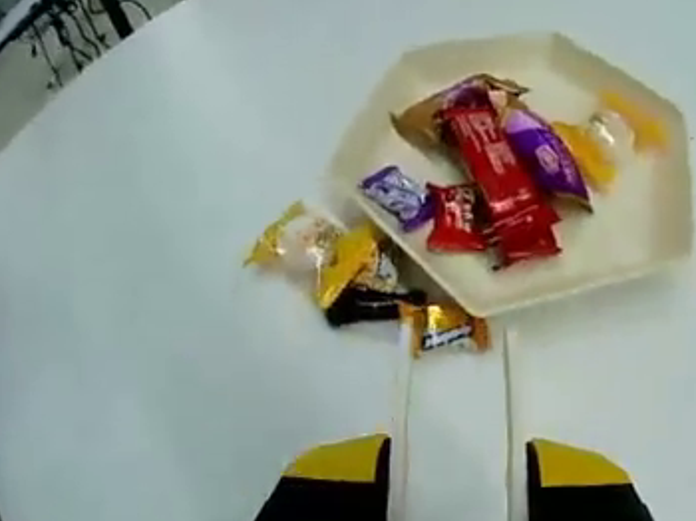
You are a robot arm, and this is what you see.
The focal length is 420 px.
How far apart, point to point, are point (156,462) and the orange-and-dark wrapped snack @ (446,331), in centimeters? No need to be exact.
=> About 18 centimeters.
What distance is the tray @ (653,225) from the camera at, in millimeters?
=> Close to 183 millimeters.
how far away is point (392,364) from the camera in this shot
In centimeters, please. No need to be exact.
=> Roughly 20 centimeters from the viewpoint.
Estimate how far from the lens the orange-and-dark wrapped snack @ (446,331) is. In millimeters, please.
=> Maybe 189 millimeters.
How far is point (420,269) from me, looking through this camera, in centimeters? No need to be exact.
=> Roughly 21 centimeters.
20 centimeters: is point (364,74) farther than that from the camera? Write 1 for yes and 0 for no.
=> 1
